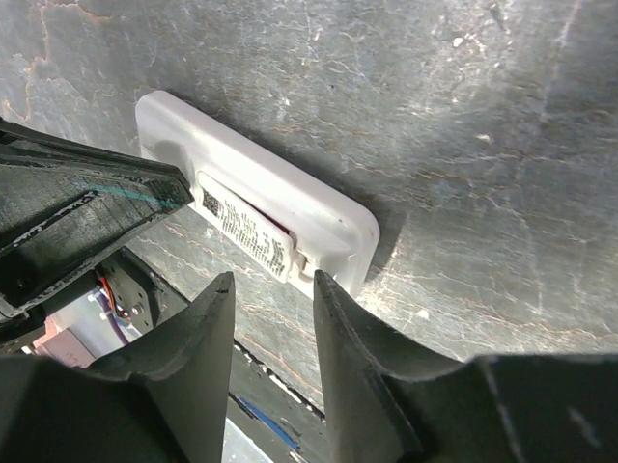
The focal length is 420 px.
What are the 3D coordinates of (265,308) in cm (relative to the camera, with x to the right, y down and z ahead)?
(-2.5, 4.4, 23.7)

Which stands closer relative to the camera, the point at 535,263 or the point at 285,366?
the point at 535,263

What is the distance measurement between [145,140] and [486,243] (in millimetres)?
153

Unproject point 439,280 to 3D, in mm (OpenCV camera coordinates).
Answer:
(46, 17, 151)

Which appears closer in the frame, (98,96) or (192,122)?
(192,122)

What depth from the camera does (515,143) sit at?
0.113 m

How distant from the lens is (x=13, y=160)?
0.136m

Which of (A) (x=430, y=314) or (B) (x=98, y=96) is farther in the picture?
(B) (x=98, y=96)

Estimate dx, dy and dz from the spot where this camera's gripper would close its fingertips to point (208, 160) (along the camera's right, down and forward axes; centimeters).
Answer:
(-2.9, -4.7, 2.1)

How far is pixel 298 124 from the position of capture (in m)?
0.156

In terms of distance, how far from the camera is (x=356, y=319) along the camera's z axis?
98 millimetres

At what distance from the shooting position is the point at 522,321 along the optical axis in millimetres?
138

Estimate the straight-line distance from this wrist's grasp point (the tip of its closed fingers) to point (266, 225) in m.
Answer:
0.022

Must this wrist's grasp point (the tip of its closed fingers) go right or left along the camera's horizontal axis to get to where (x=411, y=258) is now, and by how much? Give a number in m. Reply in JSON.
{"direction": "right", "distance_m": 0.050}

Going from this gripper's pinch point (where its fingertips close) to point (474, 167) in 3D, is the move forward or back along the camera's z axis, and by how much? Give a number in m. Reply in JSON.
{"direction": "back", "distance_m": 0.026}

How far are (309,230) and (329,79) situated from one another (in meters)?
0.052

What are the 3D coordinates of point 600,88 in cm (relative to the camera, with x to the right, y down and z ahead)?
(6.4, -3.2, 9.7)

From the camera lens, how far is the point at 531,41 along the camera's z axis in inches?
3.94

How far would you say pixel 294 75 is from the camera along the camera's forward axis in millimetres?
146

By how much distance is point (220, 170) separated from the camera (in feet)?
0.545

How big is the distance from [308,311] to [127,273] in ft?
0.617

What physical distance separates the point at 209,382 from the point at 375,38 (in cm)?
10.3

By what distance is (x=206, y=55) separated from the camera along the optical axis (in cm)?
16.8

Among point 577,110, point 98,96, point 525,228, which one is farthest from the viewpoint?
point 98,96

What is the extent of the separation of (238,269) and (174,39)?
0.400ft

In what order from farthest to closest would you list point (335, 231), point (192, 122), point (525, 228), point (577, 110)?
point (192, 122)
point (335, 231)
point (525, 228)
point (577, 110)
